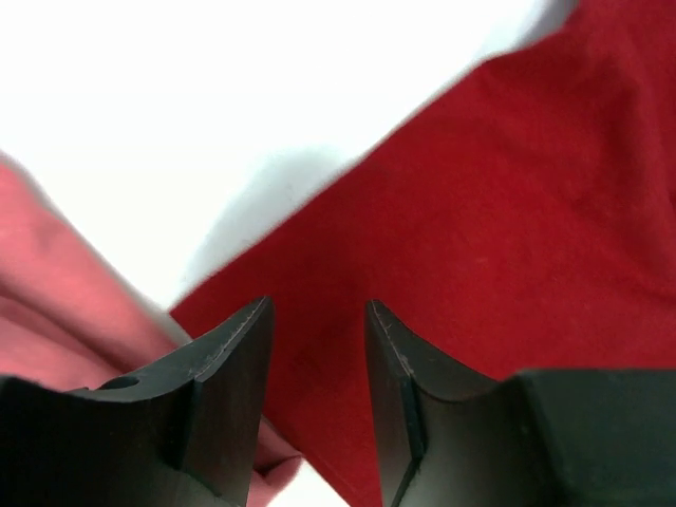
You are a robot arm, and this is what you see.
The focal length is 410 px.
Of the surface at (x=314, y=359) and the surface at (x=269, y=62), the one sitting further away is the surface at (x=314, y=359).
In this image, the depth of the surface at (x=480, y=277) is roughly 165 mm.
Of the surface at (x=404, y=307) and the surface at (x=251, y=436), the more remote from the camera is the surface at (x=404, y=307).
